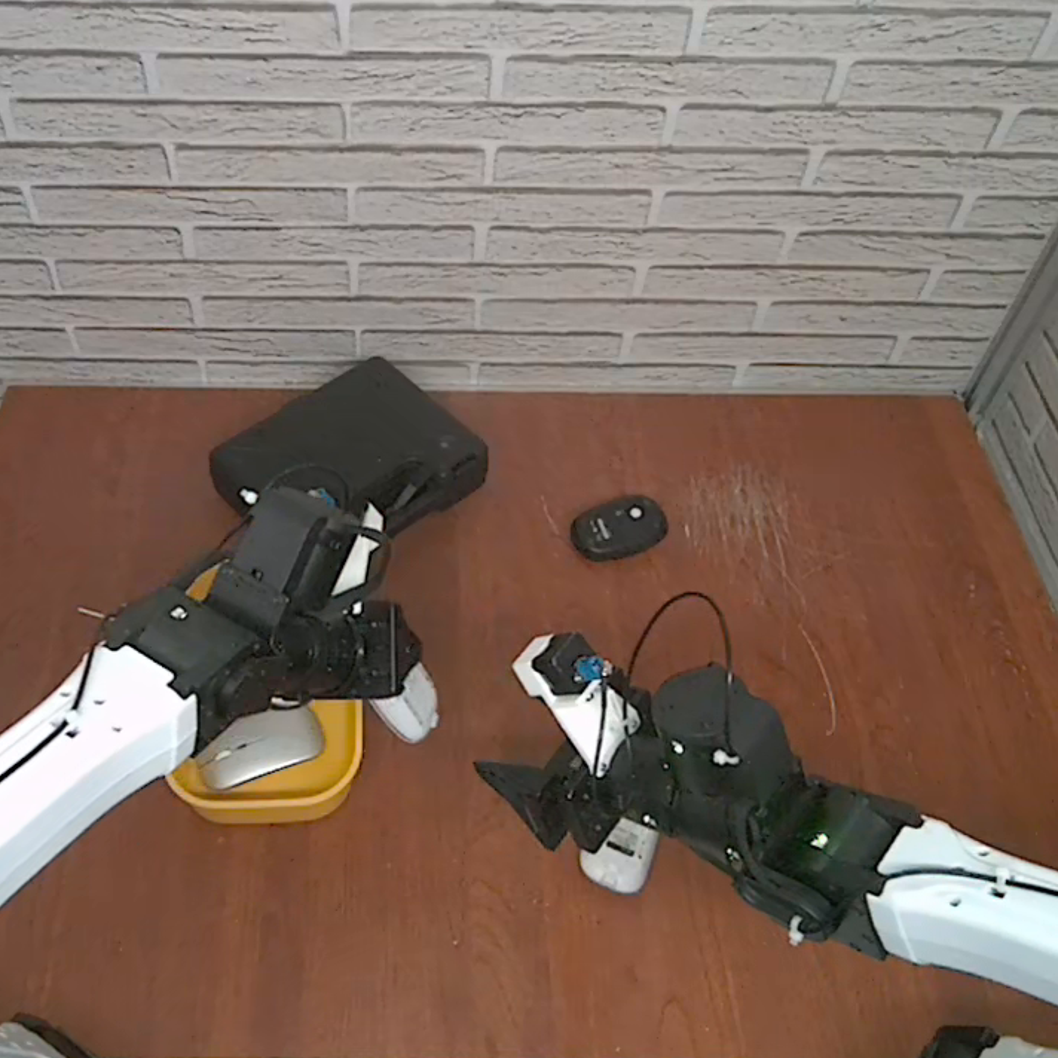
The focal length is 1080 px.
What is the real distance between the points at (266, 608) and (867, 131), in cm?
76.7
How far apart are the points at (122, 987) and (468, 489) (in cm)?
56.2
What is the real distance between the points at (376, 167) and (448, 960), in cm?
71.6
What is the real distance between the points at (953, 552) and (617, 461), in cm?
35.3
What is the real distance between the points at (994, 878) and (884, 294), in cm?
77.6
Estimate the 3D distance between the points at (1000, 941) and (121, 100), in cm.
93.4
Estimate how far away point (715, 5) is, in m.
0.922
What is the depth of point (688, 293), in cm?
116.7
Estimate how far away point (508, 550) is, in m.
1.102
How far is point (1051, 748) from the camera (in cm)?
96.4
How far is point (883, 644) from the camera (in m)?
1.031
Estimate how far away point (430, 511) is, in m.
1.094
